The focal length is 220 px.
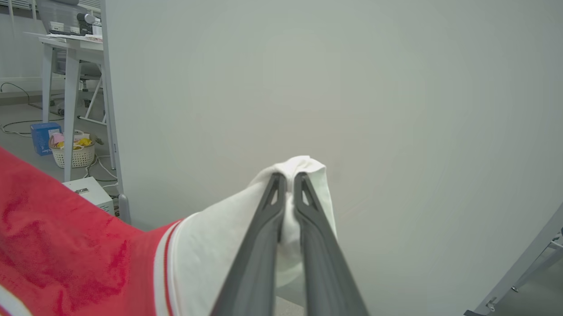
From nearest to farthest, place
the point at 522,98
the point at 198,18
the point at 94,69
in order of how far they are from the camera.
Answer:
the point at 522,98 → the point at 198,18 → the point at 94,69

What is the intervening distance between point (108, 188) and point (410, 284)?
136.3 centimetres

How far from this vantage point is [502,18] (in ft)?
1.076

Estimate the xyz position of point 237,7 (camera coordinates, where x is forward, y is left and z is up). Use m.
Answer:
(0.476, 0.096, 0.328)

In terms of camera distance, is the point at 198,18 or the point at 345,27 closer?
the point at 345,27

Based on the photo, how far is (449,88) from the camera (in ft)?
1.266

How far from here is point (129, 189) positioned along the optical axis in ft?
2.815

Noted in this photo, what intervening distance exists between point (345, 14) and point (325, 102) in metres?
0.166

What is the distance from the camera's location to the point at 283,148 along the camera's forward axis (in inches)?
21.38

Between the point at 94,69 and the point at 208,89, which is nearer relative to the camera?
the point at 208,89

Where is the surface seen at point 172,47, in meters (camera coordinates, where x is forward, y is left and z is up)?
(0.571, 0.286, 0.291)

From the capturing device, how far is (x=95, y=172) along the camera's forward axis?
4.550ft

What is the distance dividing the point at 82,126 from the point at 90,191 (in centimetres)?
136.0

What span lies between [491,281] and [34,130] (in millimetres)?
2340

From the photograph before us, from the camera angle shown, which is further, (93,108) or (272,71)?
(93,108)

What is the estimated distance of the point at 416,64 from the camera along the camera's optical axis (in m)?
0.393

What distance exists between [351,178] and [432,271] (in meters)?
0.288

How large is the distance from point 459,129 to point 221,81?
0.519 meters

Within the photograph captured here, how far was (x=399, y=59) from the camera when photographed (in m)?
0.400

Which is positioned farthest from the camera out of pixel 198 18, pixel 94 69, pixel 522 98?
pixel 94 69

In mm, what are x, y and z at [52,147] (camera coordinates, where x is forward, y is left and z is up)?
(1320, 1422, 64)

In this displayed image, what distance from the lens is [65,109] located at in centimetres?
103.9

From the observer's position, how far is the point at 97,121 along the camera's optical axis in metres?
2.066
